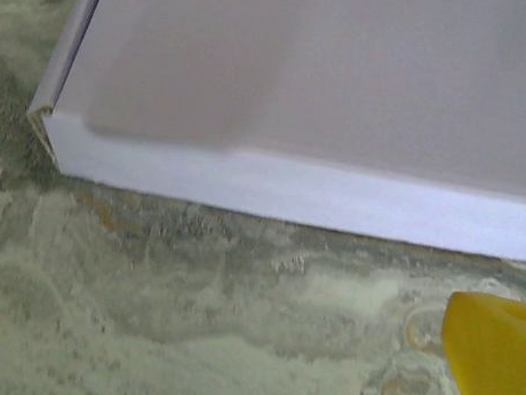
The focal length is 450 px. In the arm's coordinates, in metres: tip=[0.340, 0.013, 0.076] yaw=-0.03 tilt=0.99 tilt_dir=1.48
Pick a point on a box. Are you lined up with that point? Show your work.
Box: pixel (319, 48)
Spot straight below the gripper: (198, 356)
Gap right in the image ~ 0.037 m
Gap up in the image ~ 0.094 m
Image right, in the arm's axes = (cos(yaw), sin(yaw)) = (cos(-0.03), sin(-0.03)) = (1.000, -0.030)
Image up, in the arm's axes = (-sin(yaw), cos(yaw)) = (0.030, 1.000)
Move = gap right * image right + gap up * image up = 0.037 * (1.000, -0.030) + 0.094 * (0.030, 1.000) = (0.040, 0.093) m
New position = tip + move = (0.340, 0.013) + (0.040, 0.093) = (0.380, 0.106) m
Distance to move = sqrt(0.040**2 + 0.093**2) = 0.101 m
Lined up (within 0.02 m)? 0.101 >= 0.02, so no
